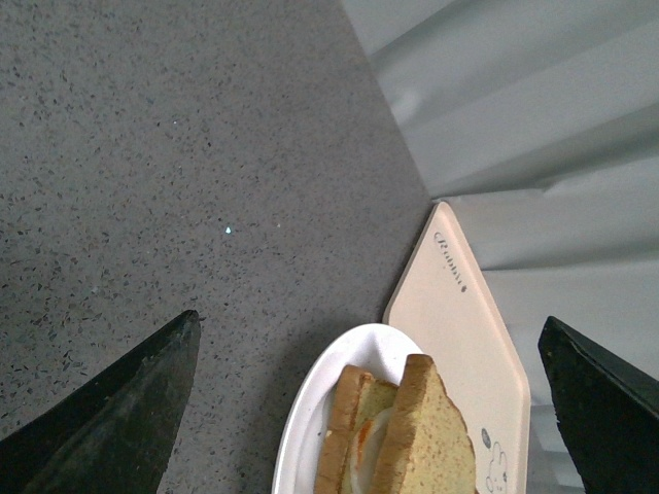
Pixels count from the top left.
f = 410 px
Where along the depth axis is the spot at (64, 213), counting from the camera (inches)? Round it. 7 in
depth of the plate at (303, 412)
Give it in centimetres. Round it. 24 cm
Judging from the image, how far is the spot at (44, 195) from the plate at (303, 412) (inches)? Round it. 7 in
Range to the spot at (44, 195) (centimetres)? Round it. 19 cm
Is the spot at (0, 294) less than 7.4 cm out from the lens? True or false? false
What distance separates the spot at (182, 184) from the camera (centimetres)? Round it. 25 cm
